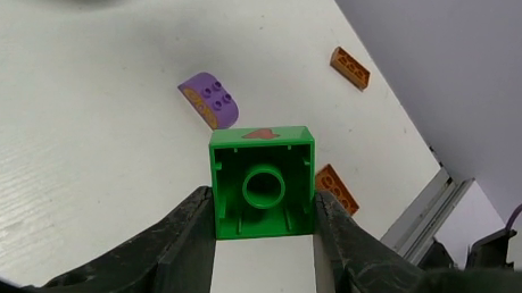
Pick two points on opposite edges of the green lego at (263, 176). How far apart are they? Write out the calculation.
Real span ~ 3.6 cm
Edges: (260, 129), (267, 236)
Span in the image = sqrt((267 - 260)**2 + (236 - 129)**2) = 107 px
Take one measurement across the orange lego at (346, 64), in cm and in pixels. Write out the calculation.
Real span ~ 6.6 cm
Edges: (333, 53), (367, 83)
Span in the image = sqrt((367 - 333)**2 + (83 - 53)**2) = 45 px
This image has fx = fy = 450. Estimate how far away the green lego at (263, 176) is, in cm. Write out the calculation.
Depth = focal length * real span / span in the image = 450 * 3.6 / 107 = 15.1 cm
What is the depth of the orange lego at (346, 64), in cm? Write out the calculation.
Depth = focal length * real span / span in the image = 450 * 6.6 / 45 = 66.0 cm
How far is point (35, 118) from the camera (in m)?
0.349
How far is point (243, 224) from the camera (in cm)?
14.3
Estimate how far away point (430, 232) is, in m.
0.607
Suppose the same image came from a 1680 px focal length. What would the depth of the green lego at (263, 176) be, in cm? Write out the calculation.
Depth = focal length * real span / span in the image = 1680 * 3.6 / 107 = 56.5 cm
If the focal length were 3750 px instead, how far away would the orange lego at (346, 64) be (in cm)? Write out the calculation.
Depth = focal length * real span / span in the image = 3750 * 6.6 / 45 = 550.0 cm
